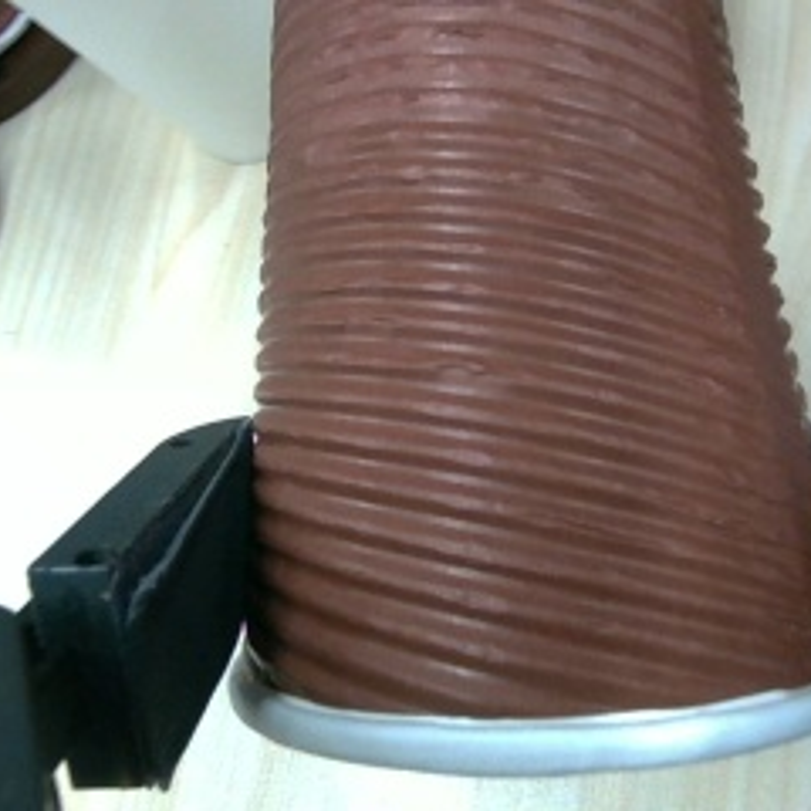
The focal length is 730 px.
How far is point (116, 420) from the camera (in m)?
0.224
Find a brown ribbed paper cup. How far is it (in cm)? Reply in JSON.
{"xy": [552, 603], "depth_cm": 6.4}
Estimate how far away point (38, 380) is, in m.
0.238
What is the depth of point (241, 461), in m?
0.083
